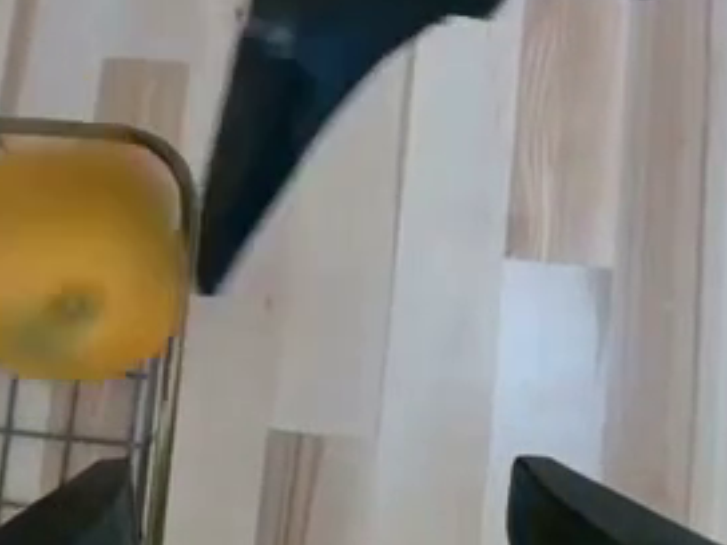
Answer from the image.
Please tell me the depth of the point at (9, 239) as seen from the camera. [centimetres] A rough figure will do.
17 centimetres.

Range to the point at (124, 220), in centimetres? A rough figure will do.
18 centimetres.

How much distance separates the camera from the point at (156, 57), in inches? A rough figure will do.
15 inches.

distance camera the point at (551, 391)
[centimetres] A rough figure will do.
35 centimetres.

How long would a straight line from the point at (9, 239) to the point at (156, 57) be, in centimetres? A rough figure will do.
22 centimetres.

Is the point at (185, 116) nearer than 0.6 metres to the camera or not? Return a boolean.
True

